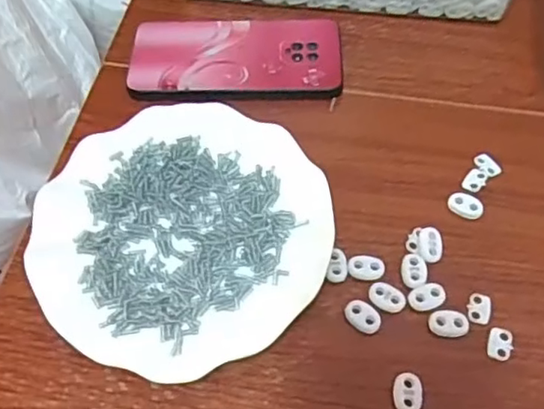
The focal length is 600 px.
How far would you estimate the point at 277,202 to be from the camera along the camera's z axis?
1.286 ft

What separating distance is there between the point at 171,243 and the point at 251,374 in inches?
3.90

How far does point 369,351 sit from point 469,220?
0.114 meters

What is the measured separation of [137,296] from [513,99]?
0.308 meters

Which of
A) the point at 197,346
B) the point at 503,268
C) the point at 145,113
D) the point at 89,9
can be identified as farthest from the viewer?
the point at 89,9

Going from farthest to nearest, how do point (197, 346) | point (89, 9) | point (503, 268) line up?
point (89, 9) → point (503, 268) → point (197, 346)

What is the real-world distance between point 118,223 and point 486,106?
0.279 meters

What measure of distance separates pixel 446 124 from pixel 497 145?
0.124 feet

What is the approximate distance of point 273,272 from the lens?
368 mm

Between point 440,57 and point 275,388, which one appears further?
point 440,57

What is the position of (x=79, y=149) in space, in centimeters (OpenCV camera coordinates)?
(-13.2, -3.8, 40.9)

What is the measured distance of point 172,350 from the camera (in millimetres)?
334

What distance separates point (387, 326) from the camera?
35.7cm

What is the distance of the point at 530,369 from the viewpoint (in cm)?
34.2

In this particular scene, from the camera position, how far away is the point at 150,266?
377 millimetres

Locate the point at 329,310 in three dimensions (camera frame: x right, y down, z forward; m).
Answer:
(0.035, 0.064, 0.361)

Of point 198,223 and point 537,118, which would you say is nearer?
point 198,223

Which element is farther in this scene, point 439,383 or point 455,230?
point 455,230

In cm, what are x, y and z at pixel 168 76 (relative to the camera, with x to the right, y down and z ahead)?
(-7.9, -9.8, 45.4)

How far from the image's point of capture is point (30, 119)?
2.336ft

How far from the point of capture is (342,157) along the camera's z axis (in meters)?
0.423

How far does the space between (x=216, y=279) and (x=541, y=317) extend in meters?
0.197

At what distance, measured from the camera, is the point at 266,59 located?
0.463 m
